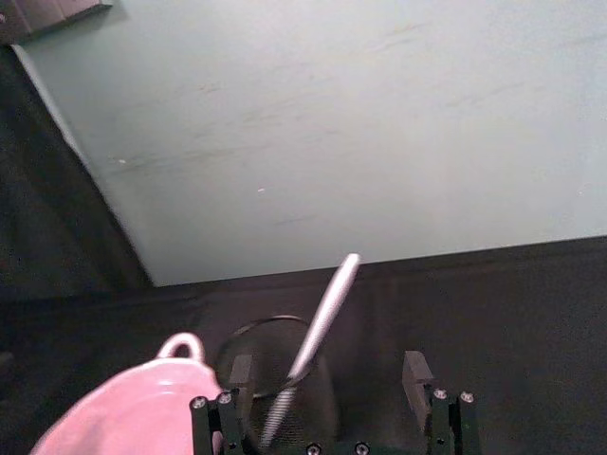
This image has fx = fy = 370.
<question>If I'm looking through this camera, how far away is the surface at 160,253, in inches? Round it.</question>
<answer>41</answer>
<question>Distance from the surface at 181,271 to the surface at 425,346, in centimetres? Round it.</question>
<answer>82</answer>
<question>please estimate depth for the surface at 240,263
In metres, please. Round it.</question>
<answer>1.00</answer>
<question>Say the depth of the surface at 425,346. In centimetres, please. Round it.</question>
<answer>39</answer>
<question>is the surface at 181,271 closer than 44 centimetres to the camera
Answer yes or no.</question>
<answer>No.</answer>
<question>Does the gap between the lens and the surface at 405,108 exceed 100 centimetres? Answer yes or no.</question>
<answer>No.</answer>
